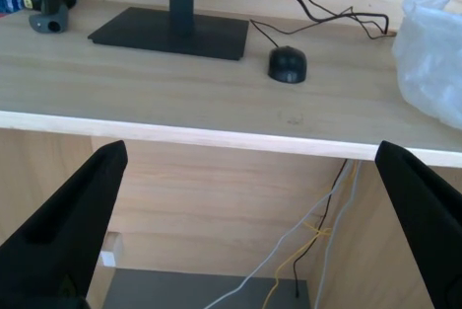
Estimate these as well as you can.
Guess how far the black mouse is from the lens.
A: 0.200 meters
B: 0.422 meters
Answer:
B
The black mouse: how wide?
A: 0.049 meters
B: 0.069 meters
Answer:
A
